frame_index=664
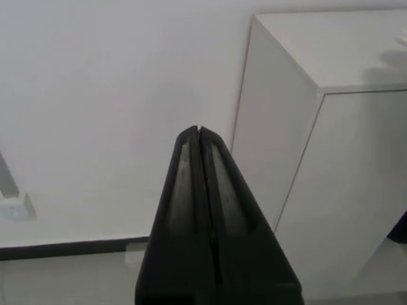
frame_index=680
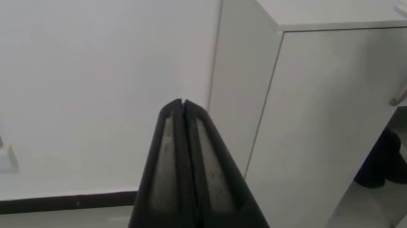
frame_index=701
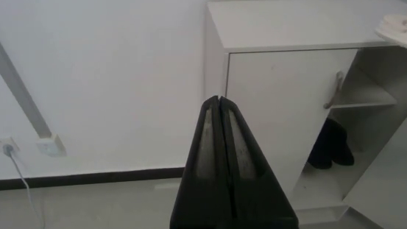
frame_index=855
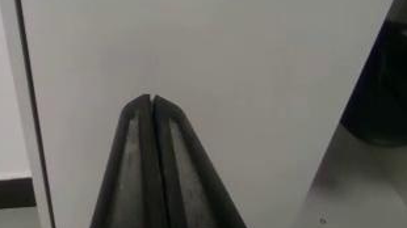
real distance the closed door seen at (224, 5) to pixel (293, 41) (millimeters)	65
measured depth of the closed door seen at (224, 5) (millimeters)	294
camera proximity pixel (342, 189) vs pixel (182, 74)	pixel (182, 74)
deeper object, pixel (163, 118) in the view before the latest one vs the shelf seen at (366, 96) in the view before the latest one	pixel (163, 118) in the view before the latest one
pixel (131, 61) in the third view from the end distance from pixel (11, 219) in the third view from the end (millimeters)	750
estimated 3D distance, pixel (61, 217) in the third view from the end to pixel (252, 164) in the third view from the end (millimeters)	774
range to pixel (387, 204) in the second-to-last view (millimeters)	846
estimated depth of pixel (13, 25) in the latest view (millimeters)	246
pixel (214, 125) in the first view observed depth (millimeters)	808
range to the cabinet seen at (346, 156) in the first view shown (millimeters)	508
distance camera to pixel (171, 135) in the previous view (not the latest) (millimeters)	1025
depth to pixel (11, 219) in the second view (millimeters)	1065
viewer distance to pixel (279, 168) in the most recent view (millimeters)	423
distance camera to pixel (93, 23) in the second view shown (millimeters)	737
